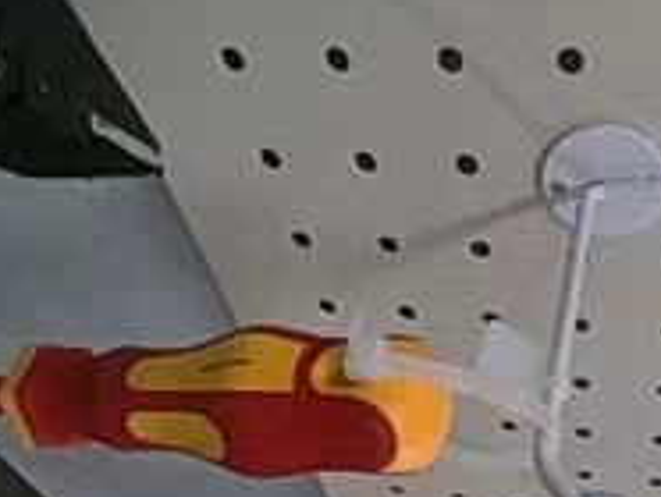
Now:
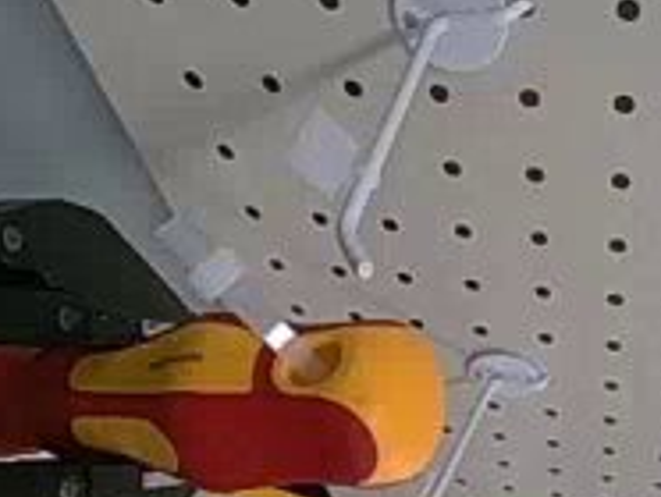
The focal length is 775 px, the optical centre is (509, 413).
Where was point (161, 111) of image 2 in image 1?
[260, 266]
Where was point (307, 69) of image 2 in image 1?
[432, 230]
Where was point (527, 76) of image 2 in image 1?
out of view
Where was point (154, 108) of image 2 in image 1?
[255, 265]
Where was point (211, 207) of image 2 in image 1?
hidden
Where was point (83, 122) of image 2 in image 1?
[162, 266]
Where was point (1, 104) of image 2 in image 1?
[76, 249]
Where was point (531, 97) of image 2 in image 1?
out of view
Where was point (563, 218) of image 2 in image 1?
out of view
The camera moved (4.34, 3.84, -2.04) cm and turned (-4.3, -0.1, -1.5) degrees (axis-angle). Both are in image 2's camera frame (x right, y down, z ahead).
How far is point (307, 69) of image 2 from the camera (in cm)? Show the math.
Same point in image 1: (432, 230)
Lens distortion: small
With the camera's turn undone = (432, 230) rotated by (4.3, 0.1, 1.5) degrees = (437, 165)
Parallax in x = 437 - 307 = 130 px
Pixels from centre = 437 - 509 = -72 px
Depth = (focal length · move right - pixels from centre · move ahead) / parallax = (775 · 4.34 - (-72) · (-2.04)) / 130 = (3363.5 - 146.88) / 130 = 3216.62 / 130 = 24.7 cm
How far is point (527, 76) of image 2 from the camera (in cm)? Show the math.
Same point in image 1: out of view, so can't triangulate
Estimated depth ≈ 22.9 cm
